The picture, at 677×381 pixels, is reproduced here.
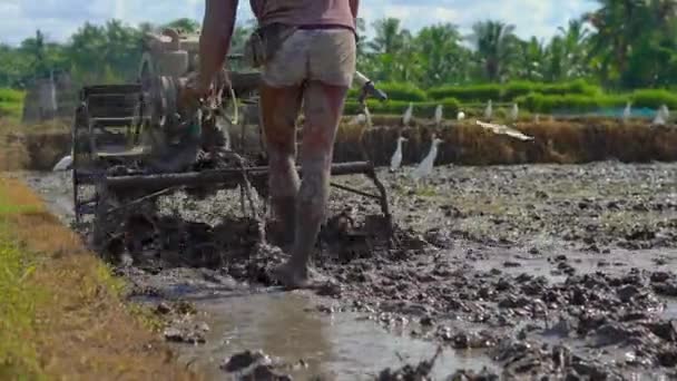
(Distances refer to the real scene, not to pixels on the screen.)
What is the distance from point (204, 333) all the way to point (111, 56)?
7441 centimetres

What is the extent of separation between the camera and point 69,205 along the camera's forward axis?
15.8 meters

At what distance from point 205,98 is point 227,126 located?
2.22m

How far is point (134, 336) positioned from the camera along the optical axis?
5.02 metres

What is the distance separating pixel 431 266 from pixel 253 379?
340 cm

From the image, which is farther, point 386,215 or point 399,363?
point 386,215

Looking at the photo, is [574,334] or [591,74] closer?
[574,334]

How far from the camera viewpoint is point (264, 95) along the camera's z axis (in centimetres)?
674

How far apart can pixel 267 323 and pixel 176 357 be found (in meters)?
1.03

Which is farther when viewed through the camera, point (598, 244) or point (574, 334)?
point (598, 244)

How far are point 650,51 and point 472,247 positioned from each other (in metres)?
53.3

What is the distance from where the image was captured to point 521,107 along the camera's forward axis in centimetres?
4284

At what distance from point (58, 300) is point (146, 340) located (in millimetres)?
915

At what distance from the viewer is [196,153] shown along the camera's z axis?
9.00 metres

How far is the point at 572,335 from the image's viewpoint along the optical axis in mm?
5215

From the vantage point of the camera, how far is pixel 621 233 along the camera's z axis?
32.8 feet

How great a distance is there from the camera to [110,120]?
33.8 ft

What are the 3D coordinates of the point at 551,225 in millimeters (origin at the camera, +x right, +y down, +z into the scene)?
(1870, 308, 10820)

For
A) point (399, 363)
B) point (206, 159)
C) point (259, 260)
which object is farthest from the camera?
point (206, 159)

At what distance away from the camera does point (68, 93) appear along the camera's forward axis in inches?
1128

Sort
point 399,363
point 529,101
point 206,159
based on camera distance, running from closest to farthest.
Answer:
point 399,363, point 206,159, point 529,101

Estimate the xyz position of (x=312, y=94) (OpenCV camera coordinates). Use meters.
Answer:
(-0.14, -0.51, 6.50)

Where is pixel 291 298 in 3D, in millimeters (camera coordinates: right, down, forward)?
(-248, 563, 6461)
